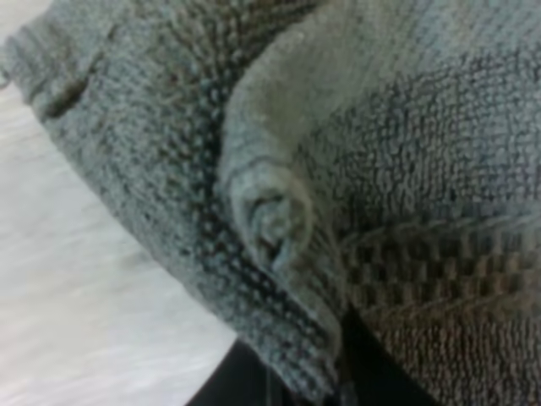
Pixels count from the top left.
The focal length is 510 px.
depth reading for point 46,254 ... 0.137 m
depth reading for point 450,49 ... 0.124 m
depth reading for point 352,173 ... 0.132 m
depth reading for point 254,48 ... 0.116 m
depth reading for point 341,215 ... 0.133 m
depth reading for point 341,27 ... 0.119 m
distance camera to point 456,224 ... 0.122 m
